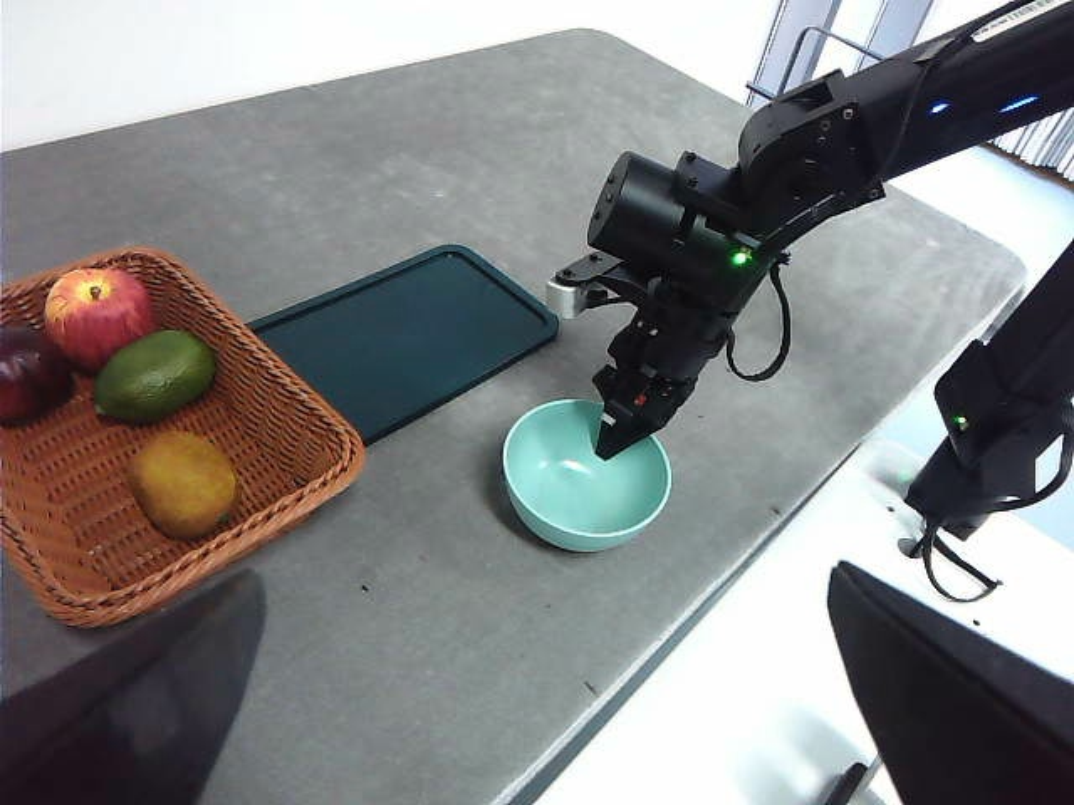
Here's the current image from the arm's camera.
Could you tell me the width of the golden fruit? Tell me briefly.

Probably around 0.068 m.

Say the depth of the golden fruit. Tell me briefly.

0.469 m, roughly.

